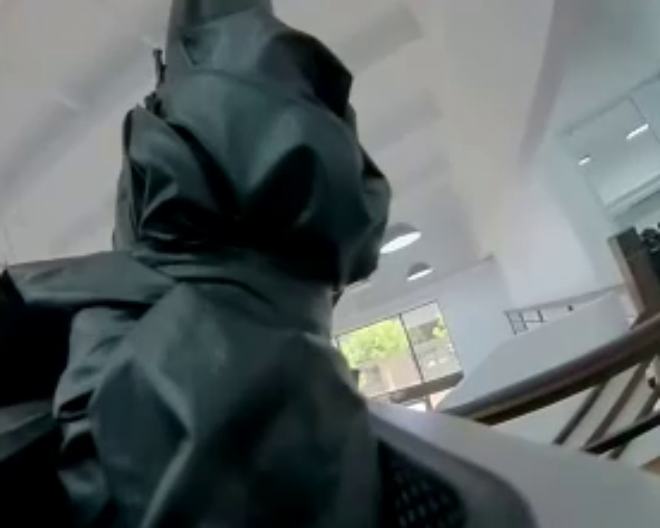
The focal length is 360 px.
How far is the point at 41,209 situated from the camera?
9.935ft

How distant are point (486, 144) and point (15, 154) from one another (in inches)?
169.21

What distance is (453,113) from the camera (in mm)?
3819

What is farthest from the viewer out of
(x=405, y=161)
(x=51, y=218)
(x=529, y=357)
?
(x=405, y=161)

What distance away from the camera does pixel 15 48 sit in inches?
55.76

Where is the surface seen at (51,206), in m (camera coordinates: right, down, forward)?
(-2.955, -0.555, 3.069)

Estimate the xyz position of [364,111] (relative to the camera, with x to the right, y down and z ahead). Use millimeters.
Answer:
(448, -1689, 3926)

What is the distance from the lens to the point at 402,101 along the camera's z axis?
4.03m

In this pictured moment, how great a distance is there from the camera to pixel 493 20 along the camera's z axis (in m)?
1.79

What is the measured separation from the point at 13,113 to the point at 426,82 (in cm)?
410.1

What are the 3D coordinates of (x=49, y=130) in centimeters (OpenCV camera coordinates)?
(-223.4, -106.4, 218.7)

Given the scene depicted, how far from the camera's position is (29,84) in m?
1.72

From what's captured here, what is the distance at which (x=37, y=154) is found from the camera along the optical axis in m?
2.34

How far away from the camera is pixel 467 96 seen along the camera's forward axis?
3075 millimetres

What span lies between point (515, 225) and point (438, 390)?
4.15 metres

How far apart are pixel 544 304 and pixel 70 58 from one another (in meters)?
5.42

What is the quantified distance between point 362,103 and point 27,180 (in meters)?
3.55

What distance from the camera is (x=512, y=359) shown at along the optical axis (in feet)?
6.88

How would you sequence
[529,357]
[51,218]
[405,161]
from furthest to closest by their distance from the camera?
[405,161] > [51,218] > [529,357]

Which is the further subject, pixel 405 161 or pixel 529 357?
pixel 405 161

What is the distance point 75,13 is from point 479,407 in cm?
269.1
